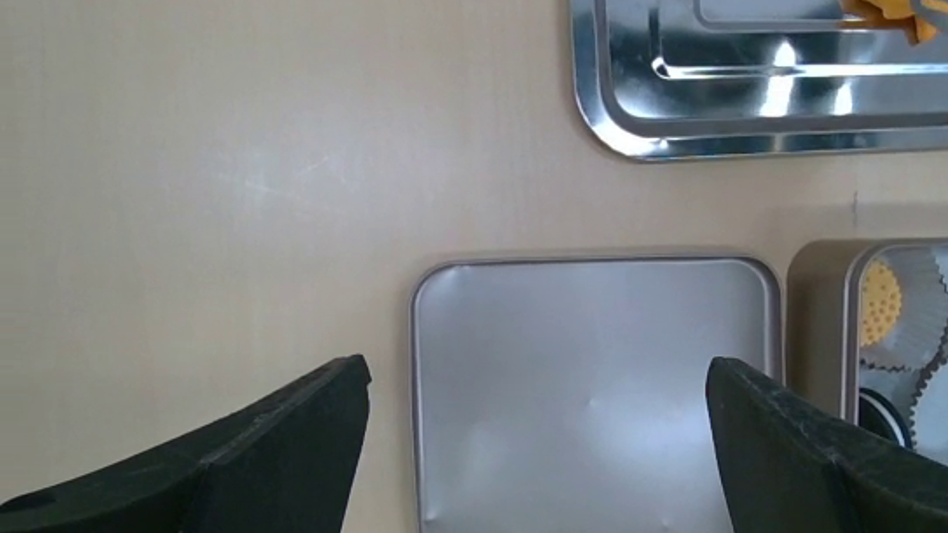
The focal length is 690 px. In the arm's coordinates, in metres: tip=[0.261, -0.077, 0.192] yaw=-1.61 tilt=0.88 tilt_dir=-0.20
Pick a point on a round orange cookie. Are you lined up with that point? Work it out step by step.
Round orange cookie: at (882, 297)
Where the gripper would land if lowered straight down: (484, 319)
Offset right in the picture: about 0.205 m
Offset up in the picture: about 0.008 m
Picture right, in the arm's axes = (cos(yaw), sin(yaw)) = (cos(-1.61), sin(-1.61)) = (-0.039, -0.999)
Picture up, in the arm's axes = (-sin(yaw), cos(yaw)) = (0.999, -0.039)
Move = offset right * picture right + offset up * picture up = 0.205 * (-0.039, -0.999) + 0.008 * (0.999, -0.039) = (0.000, -0.205) m
Target = tip + move = (0.261, -0.077) + (0.000, -0.205) = (0.261, -0.282) m
Length of the move = sqrt(0.000^2 + (-0.205)^2) = 0.205 m
Lined up (within 0.02 m)? 0.205 >= 0.02, so no
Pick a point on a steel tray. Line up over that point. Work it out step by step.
Steel tray: at (720, 48)
Where the gripper would land if lowered straight down: (484, 319)
Offset right in the picture: about 0.119 m
Offset up in the picture: about 0.134 m
Picture right, in the arm's axes = (cos(yaw), sin(yaw)) = (cos(-1.61), sin(-1.61)) = (-0.039, -0.999)
Picture up, in the arm's axes = (-sin(yaw), cos(yaw)) = (0.999, -0.039)
Move = offset right * picture right + offset up * picture up = 0.119 * (-0.039, -0.999) + 0.134 * (0.999, -0.039) = (0.129, -0.124) m
Target = tip + move = (0.261, -0.077) + (0.129, -0.124) = (0.390, -0.201) m
Length of the move = sqrt(0.129^2 + (-0.124)^2) = 0.179 m
Already lined up (within 0.02 m)? 0.179 >= 0.02, so no
